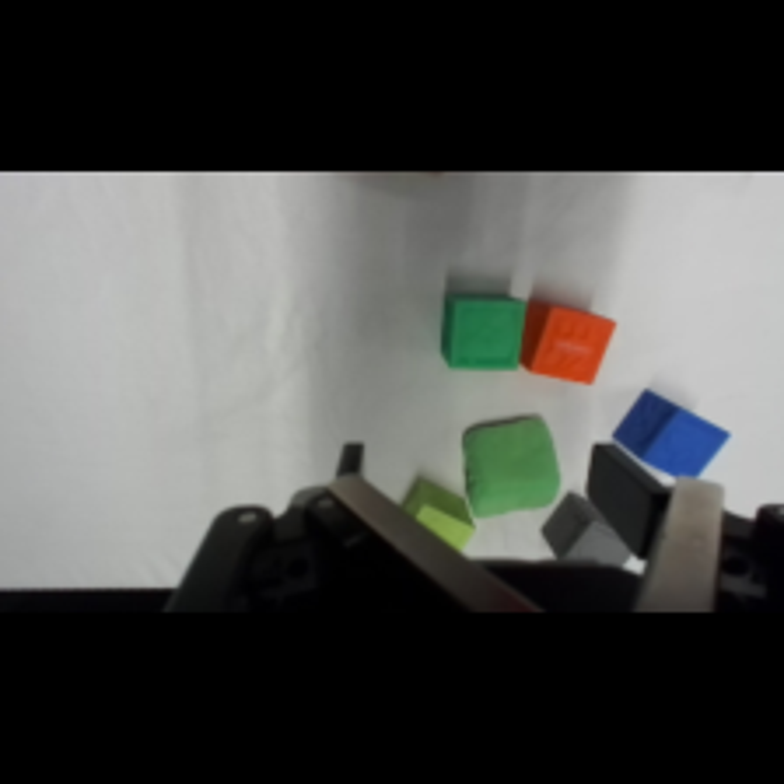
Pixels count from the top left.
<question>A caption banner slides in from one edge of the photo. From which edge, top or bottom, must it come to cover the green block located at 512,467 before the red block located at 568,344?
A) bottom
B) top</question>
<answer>A) bottom</answer>
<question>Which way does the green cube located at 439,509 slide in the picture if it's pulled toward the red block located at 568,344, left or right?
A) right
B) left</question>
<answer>A) right</answer>
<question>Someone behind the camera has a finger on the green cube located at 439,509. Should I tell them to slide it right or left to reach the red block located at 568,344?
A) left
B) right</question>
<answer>B) right</answer>
